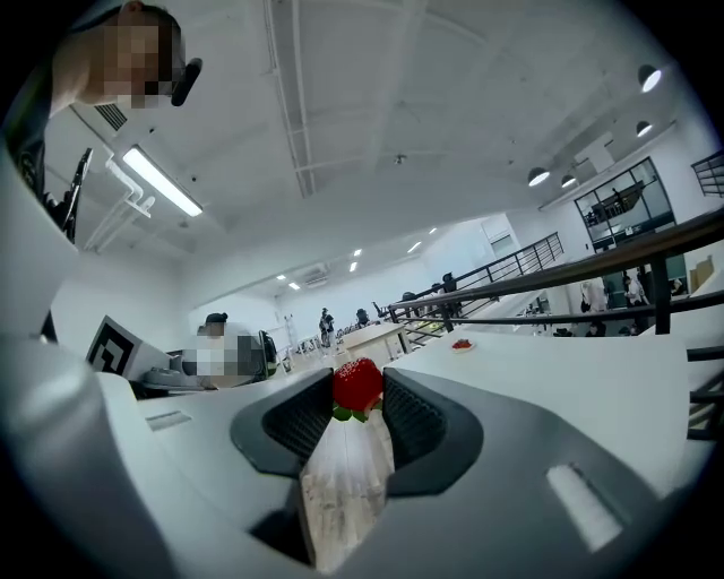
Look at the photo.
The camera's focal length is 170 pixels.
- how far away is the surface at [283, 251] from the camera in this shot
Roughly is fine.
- About 9 ft
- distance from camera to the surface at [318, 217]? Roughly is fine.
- About 9 ft
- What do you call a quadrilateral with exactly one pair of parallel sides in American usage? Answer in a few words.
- A trapezoid
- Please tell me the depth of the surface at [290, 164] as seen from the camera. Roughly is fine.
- About 7 ft
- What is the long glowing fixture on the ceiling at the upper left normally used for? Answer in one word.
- Lighting
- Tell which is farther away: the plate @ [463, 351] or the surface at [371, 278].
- The surface at [371, 278]
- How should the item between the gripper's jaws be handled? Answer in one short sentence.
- Grip it lightly so the soft fruit isn't crushed.
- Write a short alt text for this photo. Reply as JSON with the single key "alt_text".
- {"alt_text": "Fisheye view of a dark two-jawed gripper holding a red strawberry in a bright white room with railings"}
